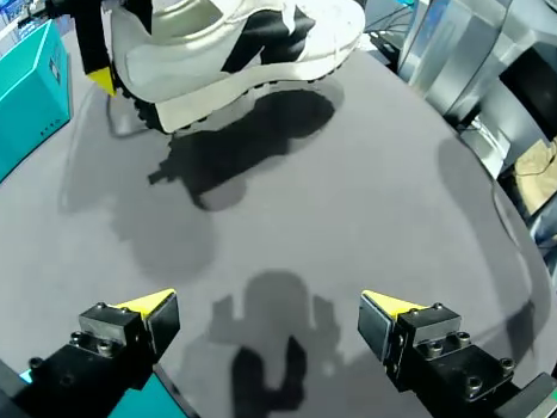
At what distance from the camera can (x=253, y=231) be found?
0.940ft

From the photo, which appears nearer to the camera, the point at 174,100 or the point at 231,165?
the point at 174,100

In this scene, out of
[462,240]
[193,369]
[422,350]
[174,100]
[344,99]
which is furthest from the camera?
[344,99]

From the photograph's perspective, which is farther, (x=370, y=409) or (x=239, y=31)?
(x=370, y=409)

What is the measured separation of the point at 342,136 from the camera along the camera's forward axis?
1.156 ft

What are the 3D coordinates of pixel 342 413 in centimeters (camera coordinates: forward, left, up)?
(20.8, -7.1, -23.1)

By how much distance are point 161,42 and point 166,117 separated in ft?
0.23

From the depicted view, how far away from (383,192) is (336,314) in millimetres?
171

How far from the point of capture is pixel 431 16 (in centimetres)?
48.0

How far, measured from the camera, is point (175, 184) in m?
0.30

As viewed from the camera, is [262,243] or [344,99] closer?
[262,243]

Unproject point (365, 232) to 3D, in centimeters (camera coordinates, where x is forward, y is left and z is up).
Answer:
(29.6, -10.7, -2.9)

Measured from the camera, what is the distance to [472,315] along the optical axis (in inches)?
10.14

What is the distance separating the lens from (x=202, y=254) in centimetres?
27.0

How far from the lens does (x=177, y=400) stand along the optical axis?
0.655ft

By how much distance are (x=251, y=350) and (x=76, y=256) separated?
25.0 cm

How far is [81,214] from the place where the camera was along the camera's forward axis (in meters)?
0.27

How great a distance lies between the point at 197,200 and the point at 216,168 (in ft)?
0.16

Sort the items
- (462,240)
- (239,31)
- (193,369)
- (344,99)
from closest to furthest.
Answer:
(239,31) < (193,369) < (462,240) < (344,99)

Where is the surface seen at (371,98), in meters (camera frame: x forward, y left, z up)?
(0.395, -0.164, 0.195)

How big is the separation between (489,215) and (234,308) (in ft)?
1.41

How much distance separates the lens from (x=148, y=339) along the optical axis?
73 millimetres

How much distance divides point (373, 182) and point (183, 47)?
28.0 cm
